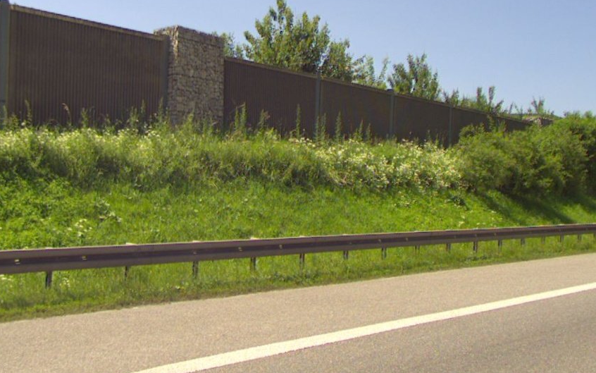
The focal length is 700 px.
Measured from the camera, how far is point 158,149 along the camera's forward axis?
16398mm

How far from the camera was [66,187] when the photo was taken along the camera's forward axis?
44.9ft

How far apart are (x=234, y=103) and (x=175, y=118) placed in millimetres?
2900

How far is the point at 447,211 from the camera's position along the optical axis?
77.1ft

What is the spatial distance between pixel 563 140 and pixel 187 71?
20.0m

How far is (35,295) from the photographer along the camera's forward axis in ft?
28.2

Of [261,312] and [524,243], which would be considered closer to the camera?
[261,312]

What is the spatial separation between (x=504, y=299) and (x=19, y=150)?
914 cm

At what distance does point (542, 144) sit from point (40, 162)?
21.6 m

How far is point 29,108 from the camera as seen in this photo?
16.1m

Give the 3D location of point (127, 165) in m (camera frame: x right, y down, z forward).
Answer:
(-3.81, -0.46, 15.25)

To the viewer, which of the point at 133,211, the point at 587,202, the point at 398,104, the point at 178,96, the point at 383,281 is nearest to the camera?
the point at 383,281

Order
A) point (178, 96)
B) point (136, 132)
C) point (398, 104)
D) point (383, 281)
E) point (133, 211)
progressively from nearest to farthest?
point (383, 281) → point (133, 211) → point (136, 132) → point (178, 96) → point (398, 104)

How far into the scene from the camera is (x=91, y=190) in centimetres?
1426

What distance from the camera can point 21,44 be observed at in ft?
52.2

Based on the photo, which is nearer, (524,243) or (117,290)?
(117,290)

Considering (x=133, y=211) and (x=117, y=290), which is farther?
(x=133, y=211)

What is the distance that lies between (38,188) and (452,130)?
918 inches

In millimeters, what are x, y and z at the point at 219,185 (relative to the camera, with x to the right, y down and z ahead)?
(-1971, -33, 17354)

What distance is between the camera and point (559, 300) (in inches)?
421

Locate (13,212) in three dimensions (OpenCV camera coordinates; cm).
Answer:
(-524, 46, 1229)

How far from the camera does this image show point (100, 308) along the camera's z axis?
877cm

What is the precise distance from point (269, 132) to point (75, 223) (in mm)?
9308
